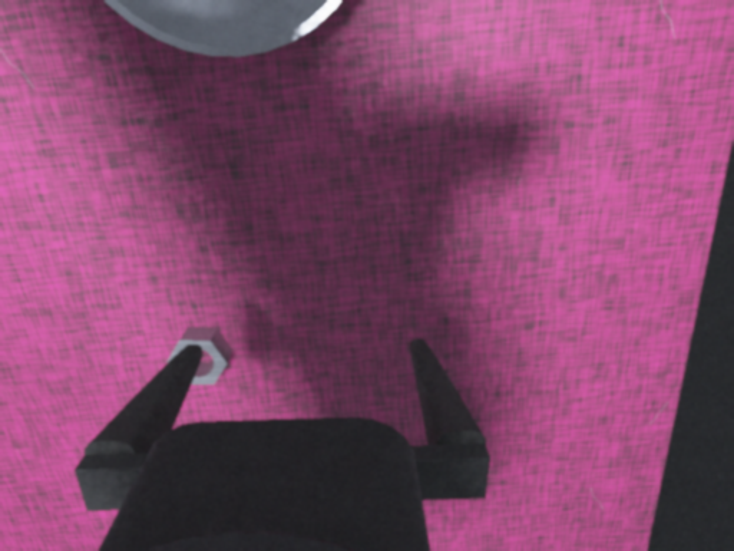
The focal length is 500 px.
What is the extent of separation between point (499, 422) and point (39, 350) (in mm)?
251

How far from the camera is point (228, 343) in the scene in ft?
0.85

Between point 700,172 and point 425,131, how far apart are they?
0.429 ft

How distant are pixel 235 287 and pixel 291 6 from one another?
0.421 ft

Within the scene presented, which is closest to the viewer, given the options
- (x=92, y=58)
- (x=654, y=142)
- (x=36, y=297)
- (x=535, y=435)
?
(x=92, y=58)

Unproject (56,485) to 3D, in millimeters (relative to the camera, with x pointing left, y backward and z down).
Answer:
(183, -295, 124)

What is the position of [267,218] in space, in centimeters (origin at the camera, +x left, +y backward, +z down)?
(4.7, -23.5, -2.7)

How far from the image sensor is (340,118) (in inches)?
8.59

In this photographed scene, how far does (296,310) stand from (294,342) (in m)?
0.02

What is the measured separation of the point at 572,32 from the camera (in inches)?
8.17

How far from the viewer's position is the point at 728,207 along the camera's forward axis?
105.2cm

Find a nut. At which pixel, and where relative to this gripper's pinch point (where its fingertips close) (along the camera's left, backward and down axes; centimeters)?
(210, 343), offset (5.4, -5.8, 0.6)

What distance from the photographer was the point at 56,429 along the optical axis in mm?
279

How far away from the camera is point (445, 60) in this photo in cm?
21.0

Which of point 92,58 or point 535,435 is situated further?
point 535,435

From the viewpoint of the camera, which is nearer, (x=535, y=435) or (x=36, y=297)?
(x=36, y=297)

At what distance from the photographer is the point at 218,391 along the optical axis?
272mm

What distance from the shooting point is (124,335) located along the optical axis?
257 millimetres
